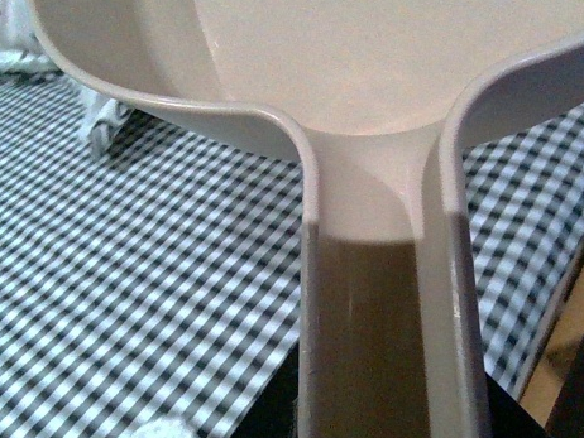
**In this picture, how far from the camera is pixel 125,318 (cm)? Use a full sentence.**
In camera coordinates, pixel 125,318 has a depth of 43 cm.

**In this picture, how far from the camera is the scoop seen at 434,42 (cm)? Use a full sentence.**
In camera coordinates, the scoop seen at 434,42 has a depth of 17 cm.

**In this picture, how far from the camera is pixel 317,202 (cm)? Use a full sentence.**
In camera coordinates, pixel 317,202 has a depth of 9 cm.

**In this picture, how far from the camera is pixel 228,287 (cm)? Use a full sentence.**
In camera coordinates, pixel 228,287 has a depth of 42 cm.

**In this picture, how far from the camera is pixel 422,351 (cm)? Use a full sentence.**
In camera coordinates, pixel 422,351 has a depth of 9 cm.

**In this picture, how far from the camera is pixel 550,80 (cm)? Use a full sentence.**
In camera coordinates, pixel 550,80 has a depth of 9 cm.

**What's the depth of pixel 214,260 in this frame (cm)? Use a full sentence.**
The z-distance from the camera to pixel 214,260 is 45 cm.

